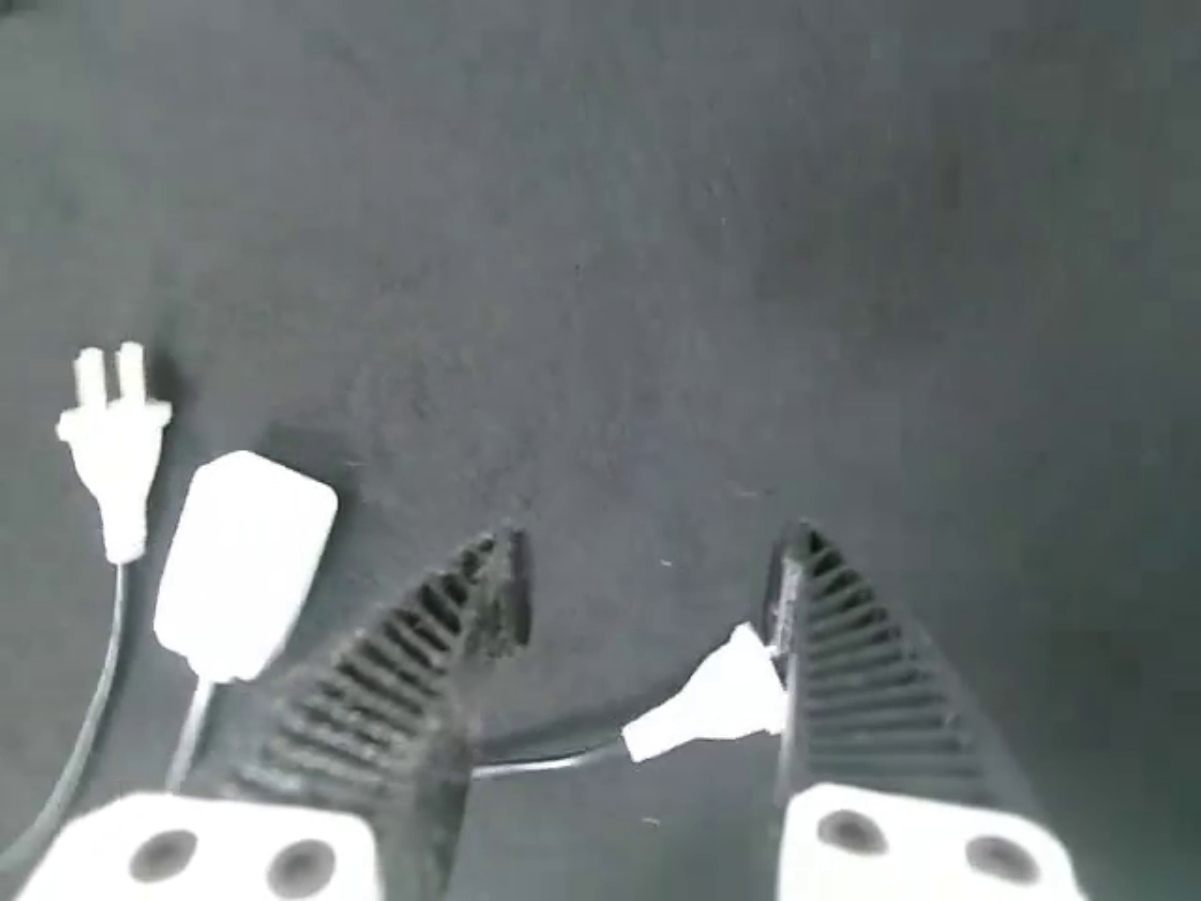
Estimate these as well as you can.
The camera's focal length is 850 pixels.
Give an estimate of the overall length of the white outlet socket seen at (241, 560). A rough figure will do. Say it as you would aloud. fifty-seven millimetres
The small white plug seen at (714, 699) to the loose two-prong plug seen at (113, 442), how far? A rough figure will do. Say it as you would aloud. one hundred fifty-nine millimetres
